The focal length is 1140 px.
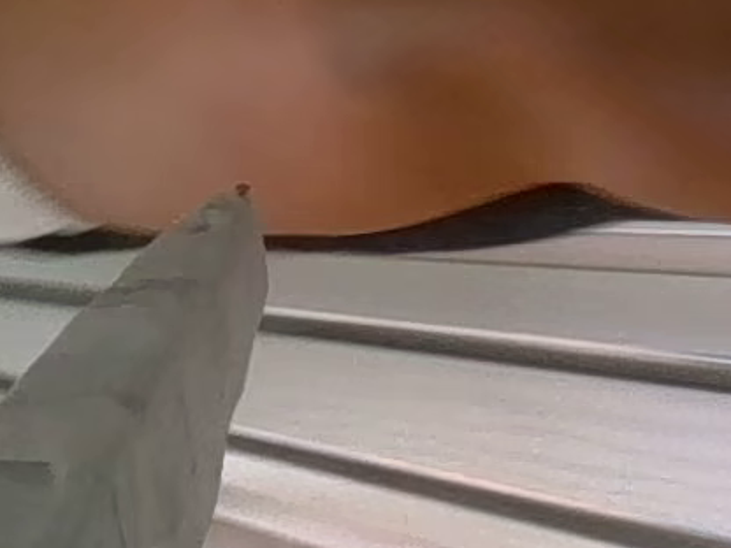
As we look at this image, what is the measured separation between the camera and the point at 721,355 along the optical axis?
262mm

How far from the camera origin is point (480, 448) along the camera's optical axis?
32.4 cm

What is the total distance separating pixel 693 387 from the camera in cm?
26.8

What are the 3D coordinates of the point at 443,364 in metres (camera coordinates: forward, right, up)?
(0.334, 0.024, -0.027)

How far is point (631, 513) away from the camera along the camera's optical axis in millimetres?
277

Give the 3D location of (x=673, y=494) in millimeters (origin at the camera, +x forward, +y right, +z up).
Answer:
(270, 76, -54)

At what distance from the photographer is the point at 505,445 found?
12.47 inches

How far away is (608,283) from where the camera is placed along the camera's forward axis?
0.287 m

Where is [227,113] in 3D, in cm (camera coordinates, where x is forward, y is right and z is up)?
(18.7, -2.1, 2.5)

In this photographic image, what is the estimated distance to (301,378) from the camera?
0.386 metres

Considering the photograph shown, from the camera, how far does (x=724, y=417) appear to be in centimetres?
26.1

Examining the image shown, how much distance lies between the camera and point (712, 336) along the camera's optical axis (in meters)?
0.264
